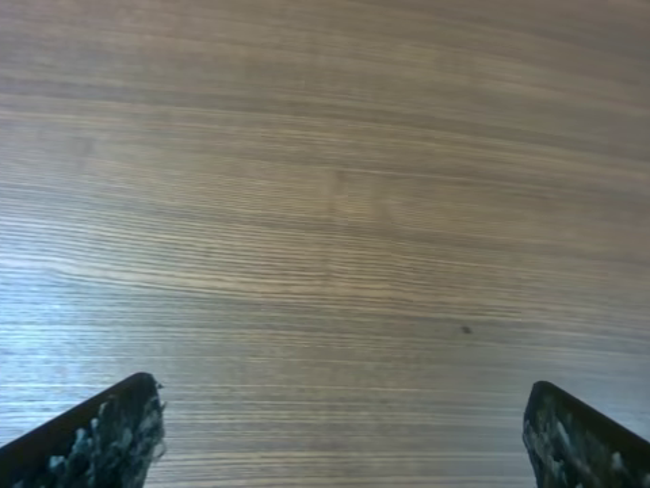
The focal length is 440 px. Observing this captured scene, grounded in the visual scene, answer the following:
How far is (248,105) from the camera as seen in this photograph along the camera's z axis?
33.0 cm

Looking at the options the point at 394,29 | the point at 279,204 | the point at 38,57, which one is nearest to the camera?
the point at 279,204

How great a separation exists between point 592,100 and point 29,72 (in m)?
0.458

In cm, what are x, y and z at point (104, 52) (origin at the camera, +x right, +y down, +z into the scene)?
(-16.3, -14.2, 33.3)

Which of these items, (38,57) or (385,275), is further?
(38,57)

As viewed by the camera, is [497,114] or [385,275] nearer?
[385,275]

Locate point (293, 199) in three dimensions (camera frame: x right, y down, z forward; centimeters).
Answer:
(-2.1, -3.0, 30.2)

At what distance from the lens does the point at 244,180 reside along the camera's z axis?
30.3 cm

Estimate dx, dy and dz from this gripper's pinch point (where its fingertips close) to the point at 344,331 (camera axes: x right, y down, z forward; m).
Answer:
(0.008, 0.019, 0.173)

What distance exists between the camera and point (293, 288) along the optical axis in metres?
0.275

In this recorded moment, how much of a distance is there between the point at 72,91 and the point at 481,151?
0.304 m

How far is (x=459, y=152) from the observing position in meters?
0.340

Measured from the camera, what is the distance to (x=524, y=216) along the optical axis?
1.057 ft

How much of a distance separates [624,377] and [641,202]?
0.152 meters

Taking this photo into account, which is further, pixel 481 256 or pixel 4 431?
pixel 481 256

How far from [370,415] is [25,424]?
179 millimetres

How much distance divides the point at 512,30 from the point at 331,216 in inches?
11.08

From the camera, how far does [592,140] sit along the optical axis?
14.42 inches

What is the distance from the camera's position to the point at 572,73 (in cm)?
39.9

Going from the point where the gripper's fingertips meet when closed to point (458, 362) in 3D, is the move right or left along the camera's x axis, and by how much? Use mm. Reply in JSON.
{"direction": "right", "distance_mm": 79}

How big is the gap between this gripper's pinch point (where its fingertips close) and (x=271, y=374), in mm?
166

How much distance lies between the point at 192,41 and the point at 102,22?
0.069 meters

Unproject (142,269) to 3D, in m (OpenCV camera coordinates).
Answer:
(-0.108, 0.015, 0.268)

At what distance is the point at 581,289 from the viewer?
0.302 m

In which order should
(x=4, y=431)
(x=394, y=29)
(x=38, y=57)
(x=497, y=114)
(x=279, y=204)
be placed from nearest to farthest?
(x=4, y=431)
(x=279, y=204)
(x=38, y=57)
(x=497, y=114)
(x=394, y=29)

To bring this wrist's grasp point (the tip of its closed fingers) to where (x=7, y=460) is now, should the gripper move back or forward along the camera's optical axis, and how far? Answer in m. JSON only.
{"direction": "back", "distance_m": 0.034}

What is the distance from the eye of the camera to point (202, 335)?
0.256 m
